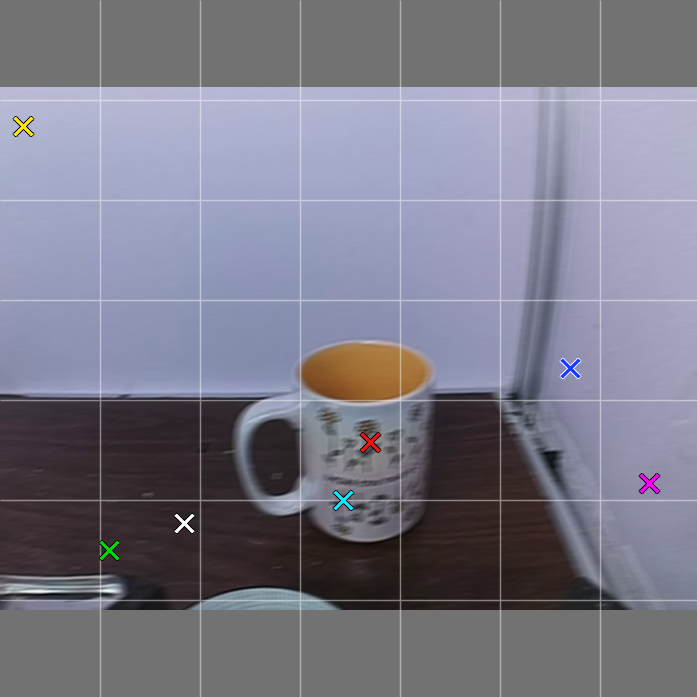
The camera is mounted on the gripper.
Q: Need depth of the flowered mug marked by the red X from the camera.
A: Approximately 10.1 inches.
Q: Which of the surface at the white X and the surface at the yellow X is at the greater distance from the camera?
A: The surface at the yellow X.
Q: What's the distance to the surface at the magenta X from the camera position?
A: Approximately 11.2 inches.
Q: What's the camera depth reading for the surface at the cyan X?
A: Approximately 11.0 inches.
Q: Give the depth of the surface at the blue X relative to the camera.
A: Approximately 16.7 inches.
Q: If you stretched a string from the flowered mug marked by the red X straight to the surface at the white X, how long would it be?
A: Approximately 6.8 inches.
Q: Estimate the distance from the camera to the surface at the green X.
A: Approximately 11.3 inches.
